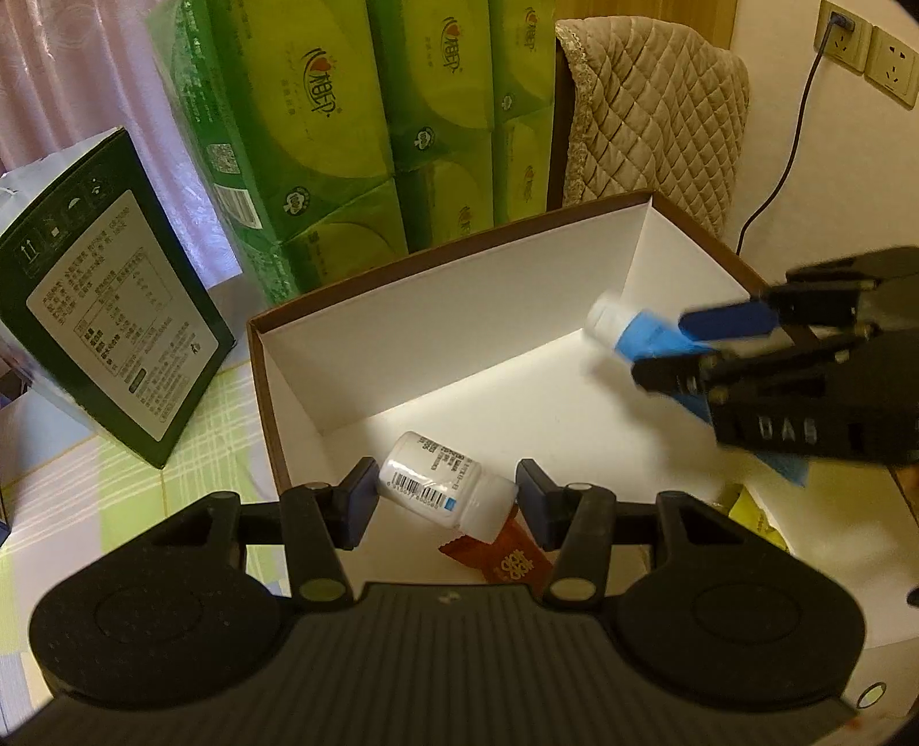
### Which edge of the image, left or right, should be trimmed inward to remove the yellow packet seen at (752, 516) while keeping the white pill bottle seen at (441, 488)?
Right.

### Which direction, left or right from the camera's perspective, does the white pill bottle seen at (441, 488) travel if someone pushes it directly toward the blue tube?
Right.

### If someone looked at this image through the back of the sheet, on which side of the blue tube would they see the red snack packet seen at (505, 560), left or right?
Right.

